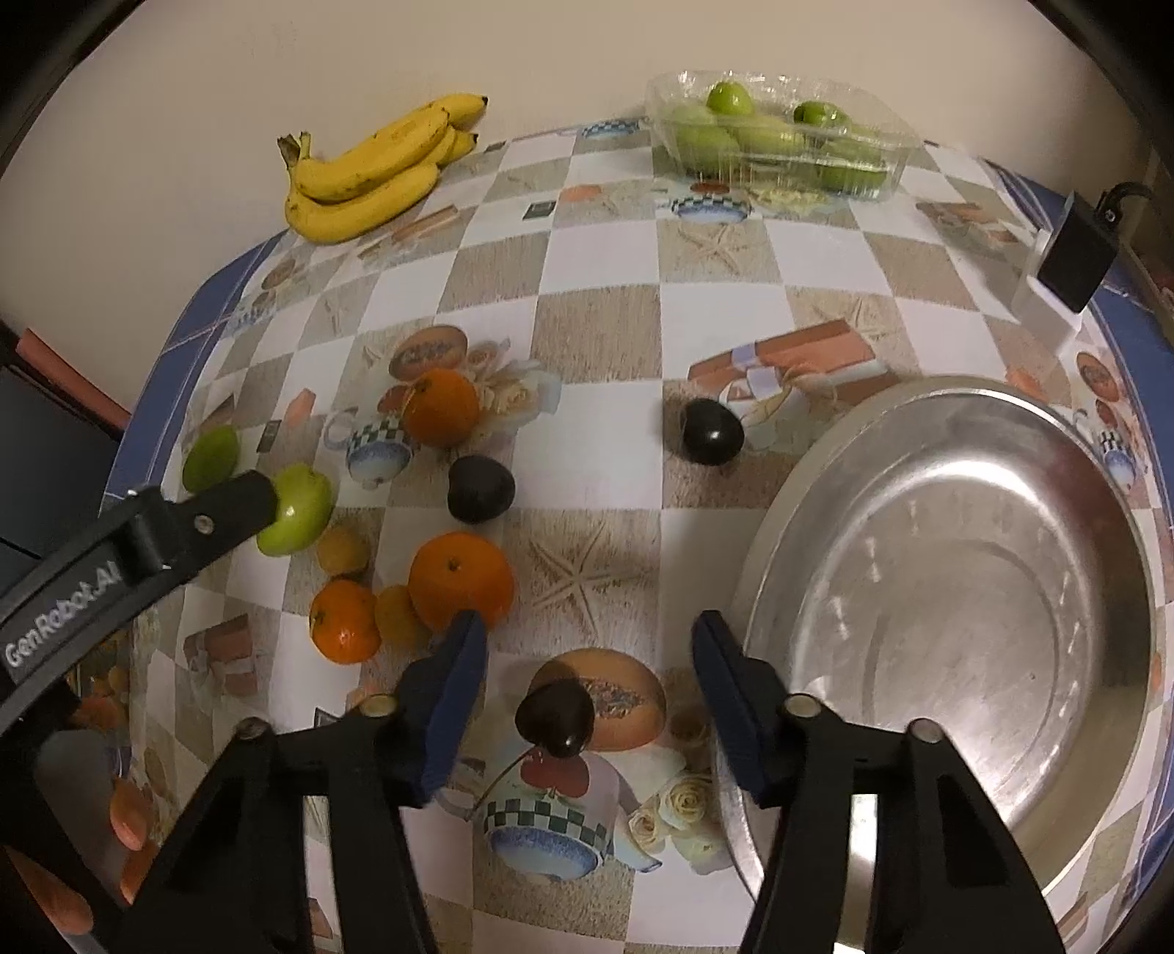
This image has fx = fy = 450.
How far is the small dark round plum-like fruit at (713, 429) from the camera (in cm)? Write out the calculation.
True size ~ 2.5 cm
Edges: (713, 400), (713, 465)
Size in the image = 465 - 400 = 65 px
Distance from the camera = focal length * true size / size in the image = 450 * 2.5 / 65 = 17.3 cm
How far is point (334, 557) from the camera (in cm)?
18.4
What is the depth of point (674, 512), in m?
0.18
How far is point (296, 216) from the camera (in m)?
0.30
